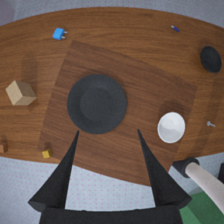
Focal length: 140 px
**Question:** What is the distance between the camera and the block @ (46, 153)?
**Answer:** It's roughly 45.6 centimetres from the lens.

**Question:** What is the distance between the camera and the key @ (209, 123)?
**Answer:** It's roughly 49.3 centimetres from the lens.

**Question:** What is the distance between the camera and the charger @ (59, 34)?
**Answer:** It's roughly 44.2 centimetres from the lens.

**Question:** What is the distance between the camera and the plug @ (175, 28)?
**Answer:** It's roughly 46.5 centimetres from the lens.

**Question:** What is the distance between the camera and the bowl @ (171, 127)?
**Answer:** It's roughly 48.6 centimetres from the lens.

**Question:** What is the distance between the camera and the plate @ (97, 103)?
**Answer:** It's roughly 47.5 centimetres from the lens.

